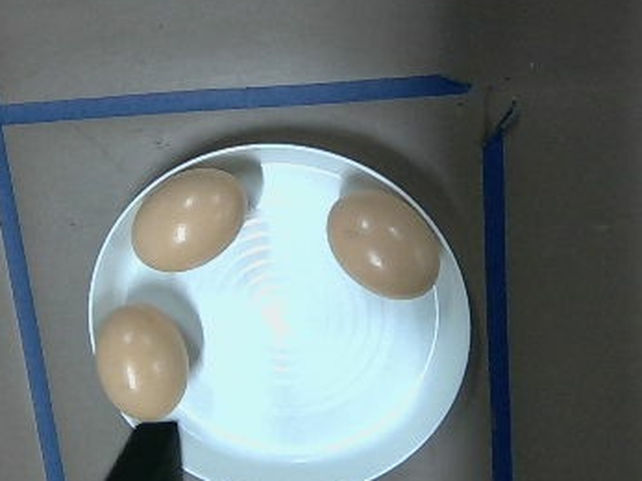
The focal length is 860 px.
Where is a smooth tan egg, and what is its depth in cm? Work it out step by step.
Location: (141, 359)
Edge pixels: (97, 362), (187, 362)
Apparent span = 187 - 97 = 90 px
Actual span ~ 4.1 cm
Depth = focal length * actual span / apparent span = 860 * 4.1 / 90 = 39.2 cm
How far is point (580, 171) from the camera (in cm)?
39.6
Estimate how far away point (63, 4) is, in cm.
39.2
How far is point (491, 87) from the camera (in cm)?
38.9
